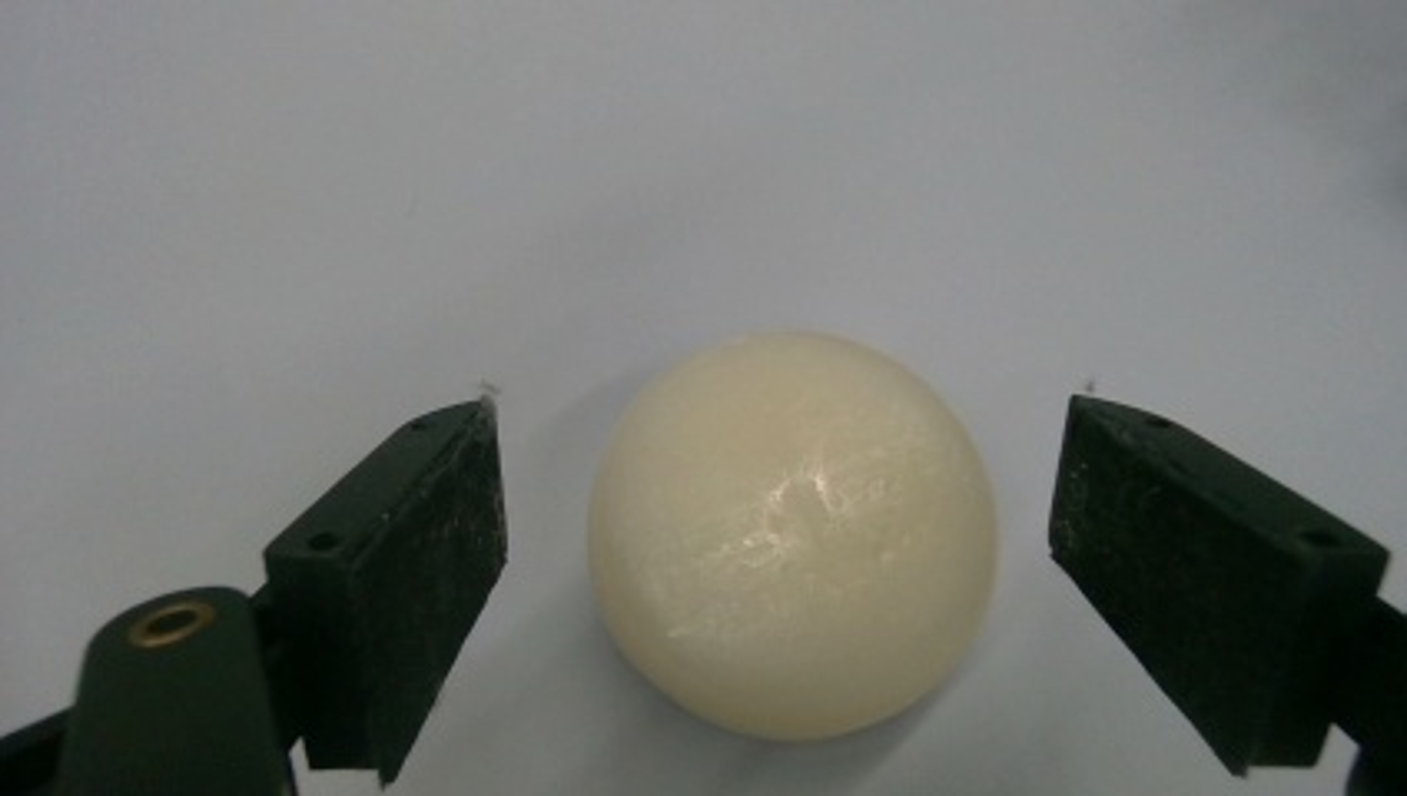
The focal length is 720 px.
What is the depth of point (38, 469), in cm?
15.1
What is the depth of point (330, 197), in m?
0.187
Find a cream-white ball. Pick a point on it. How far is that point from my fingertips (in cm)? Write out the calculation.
Where the fingertips would meet: pixel (765, 446), depth ≈ 11.4 cm
Cream-white ball: pixel (794, 545), depth ≈ 10.8 cm
Forward = object depth - fingertip depth = 10.8 - 11.4 = -0.6 cm
Right of the fingertips ≈ 0.4 cm
Down from the fingertips ≈ 1.5 cm
Straight-line distance = √(forward² + right² + down²) = √((-0.6)² + 0.4² + 1.5²) = 1.7 cm
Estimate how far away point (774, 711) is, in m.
0.105
